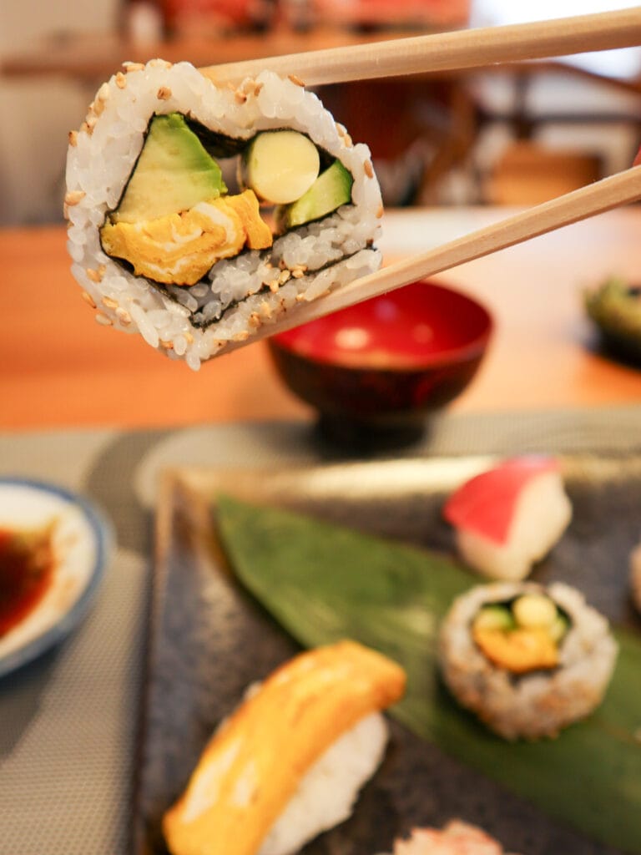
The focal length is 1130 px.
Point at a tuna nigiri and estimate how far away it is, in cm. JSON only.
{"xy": [510, 515], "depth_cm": 28.5}
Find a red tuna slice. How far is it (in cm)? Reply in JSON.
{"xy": [495, 497], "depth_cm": 29.2}
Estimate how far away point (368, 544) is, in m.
0.294
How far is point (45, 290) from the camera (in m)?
0.438
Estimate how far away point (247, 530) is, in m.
0.294
